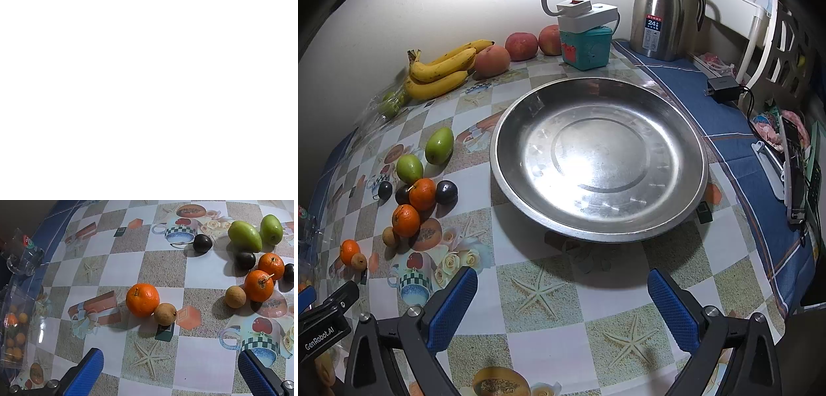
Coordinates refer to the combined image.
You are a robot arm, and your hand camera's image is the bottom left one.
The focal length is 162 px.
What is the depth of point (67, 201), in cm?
43.1
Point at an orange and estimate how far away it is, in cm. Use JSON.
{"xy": [142, 300], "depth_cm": 17.4}
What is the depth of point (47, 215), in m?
0.44
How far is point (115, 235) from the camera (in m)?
0.27
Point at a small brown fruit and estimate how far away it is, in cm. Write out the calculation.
Location: (164, 313)
Opposite edges: (153, 314), (176, 314)
Size in the image = 176 − 153 = 23 px
True size ≈ 2.5 cm
Depth = focal length × true size / size in the image = 162 × 2.5 / 23 = 17.6 cm
